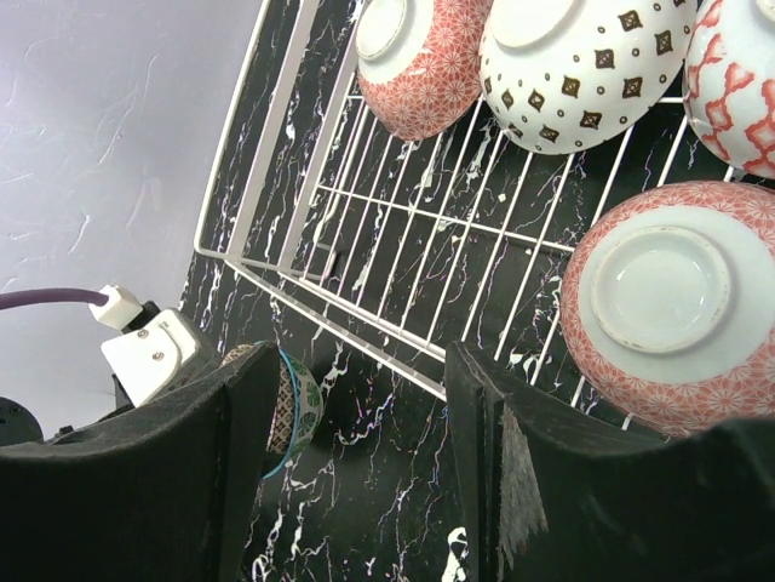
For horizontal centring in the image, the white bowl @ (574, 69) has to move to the left.
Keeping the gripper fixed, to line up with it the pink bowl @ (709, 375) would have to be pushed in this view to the left.
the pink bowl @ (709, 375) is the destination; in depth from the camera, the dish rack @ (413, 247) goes closer
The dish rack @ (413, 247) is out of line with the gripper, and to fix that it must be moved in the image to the left.
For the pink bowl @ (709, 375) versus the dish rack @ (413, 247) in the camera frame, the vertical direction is down.
